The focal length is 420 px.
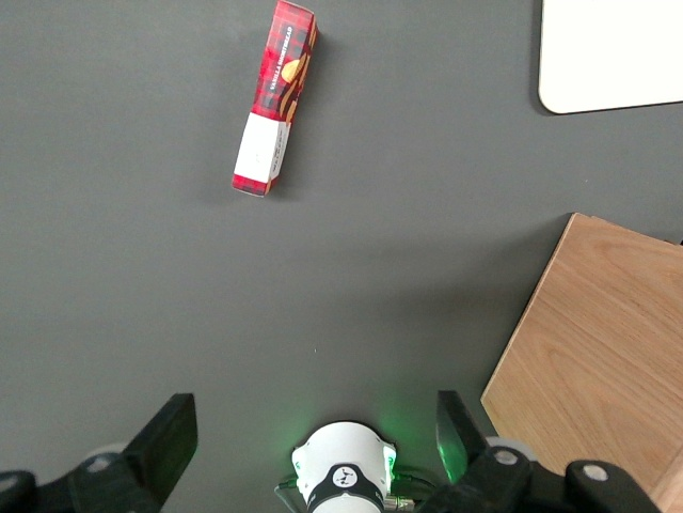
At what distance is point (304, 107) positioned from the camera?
56.5 cm

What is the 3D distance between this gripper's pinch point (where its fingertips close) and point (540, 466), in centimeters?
8.6

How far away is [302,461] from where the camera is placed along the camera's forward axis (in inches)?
28.52

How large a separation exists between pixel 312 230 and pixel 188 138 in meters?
0.216

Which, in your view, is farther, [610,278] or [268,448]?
[268,448]

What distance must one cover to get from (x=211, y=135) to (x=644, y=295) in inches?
22.33

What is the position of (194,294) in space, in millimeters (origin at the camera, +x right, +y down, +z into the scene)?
(-237, 51, 653)

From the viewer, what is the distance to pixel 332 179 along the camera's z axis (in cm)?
59.8

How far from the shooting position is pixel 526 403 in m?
0.589

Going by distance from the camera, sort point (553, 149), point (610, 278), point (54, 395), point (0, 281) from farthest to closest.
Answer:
point (54, 395) > point (0, 281) > point (553, 149) > point (610, 278)

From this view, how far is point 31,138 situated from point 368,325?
55.8 centimetres

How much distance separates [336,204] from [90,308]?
1.403 feet

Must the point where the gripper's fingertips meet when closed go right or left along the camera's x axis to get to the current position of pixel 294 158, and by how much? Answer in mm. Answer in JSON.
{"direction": "left", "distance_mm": 60}

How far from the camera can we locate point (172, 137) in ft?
1.883

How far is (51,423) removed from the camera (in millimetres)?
729

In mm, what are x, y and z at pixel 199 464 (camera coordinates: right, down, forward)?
(-271, 376, 767)

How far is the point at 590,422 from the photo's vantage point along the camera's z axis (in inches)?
18.41

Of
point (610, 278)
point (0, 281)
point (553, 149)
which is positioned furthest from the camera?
point (0, 281)

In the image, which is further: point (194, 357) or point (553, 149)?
point (194, 357)

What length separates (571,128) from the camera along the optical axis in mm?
582

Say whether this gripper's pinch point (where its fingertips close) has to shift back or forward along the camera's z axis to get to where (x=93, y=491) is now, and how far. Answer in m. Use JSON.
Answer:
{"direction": "back", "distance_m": 0.071}

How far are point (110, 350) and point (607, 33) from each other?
0.870m

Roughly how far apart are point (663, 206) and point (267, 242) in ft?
1.975

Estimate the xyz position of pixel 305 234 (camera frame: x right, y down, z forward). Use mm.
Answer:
(-58, -41, 625)

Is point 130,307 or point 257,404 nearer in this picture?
point 130,307

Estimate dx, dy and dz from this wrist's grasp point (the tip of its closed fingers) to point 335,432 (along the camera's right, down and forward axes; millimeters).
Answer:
(-3, 243, 553)

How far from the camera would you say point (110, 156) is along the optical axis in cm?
58.1
